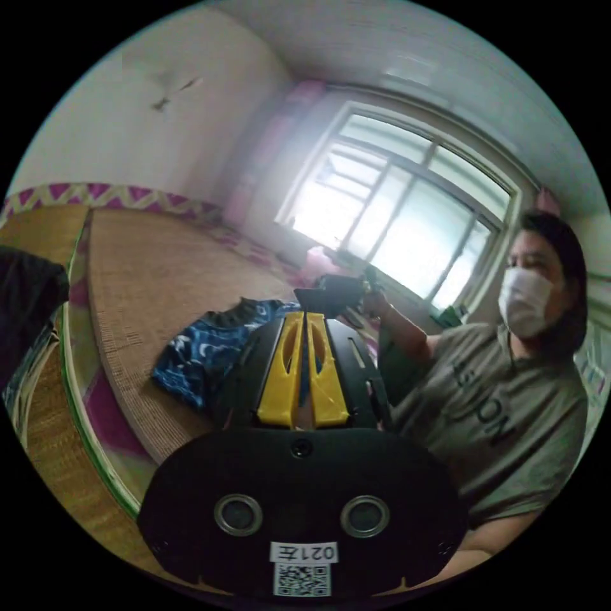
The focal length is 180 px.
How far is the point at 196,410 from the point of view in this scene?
339 millimetres

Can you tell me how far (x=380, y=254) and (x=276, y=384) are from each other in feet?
7.034

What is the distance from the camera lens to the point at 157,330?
1.455ft

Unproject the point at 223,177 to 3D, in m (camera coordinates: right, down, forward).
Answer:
(-1.119, -1.728, 1.756)

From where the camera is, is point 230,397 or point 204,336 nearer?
point 230,397

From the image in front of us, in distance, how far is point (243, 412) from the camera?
0.061 meters

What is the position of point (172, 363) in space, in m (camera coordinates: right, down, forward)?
(-0.367, 0.137, 0.384)

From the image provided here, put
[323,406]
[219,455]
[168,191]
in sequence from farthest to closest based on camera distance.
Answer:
[168,191]
[323,406]
[219,455]

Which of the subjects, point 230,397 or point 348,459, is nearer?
point 348,459

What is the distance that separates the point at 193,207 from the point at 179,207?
0.191 metres

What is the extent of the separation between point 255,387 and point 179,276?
919 millimetres

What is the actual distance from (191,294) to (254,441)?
0.809 meters

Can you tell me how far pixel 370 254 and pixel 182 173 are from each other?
238.1 centimetres

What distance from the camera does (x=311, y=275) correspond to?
153.5 cm

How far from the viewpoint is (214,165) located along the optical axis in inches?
61.26

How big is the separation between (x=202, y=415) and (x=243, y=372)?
16.10 inches

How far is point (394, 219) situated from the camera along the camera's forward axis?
5.758ft

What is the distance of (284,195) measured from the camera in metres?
1.898

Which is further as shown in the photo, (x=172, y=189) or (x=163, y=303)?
(x=172, y=189)

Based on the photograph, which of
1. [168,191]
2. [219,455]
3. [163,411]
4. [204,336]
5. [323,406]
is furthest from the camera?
[168,191]

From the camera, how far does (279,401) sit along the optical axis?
6.7cm

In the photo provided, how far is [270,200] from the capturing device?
1959mm

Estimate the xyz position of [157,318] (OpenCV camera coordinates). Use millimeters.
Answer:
(-516, 23, 475)
